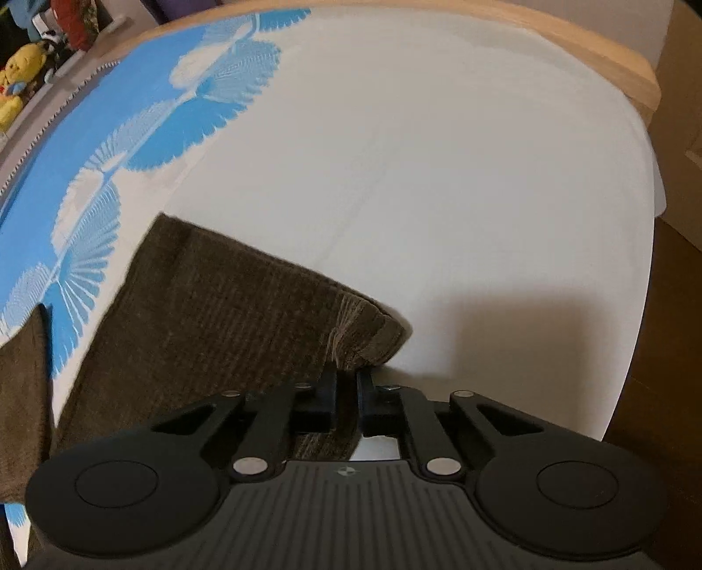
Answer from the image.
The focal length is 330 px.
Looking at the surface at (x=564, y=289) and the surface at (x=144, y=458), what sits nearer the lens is the surface at (x=144, y=458).
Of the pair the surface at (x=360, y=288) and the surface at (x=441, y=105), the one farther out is the surface at (x=441, y=105).
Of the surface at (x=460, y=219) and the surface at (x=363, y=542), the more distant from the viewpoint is the surface at (x=460, y=219).
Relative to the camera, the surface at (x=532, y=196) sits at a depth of 182 mm.
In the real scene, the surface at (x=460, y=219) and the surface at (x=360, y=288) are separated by 74 mm, point to point.
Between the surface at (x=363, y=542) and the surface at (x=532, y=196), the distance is 211 mm.
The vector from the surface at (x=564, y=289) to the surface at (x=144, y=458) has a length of 199 mm.
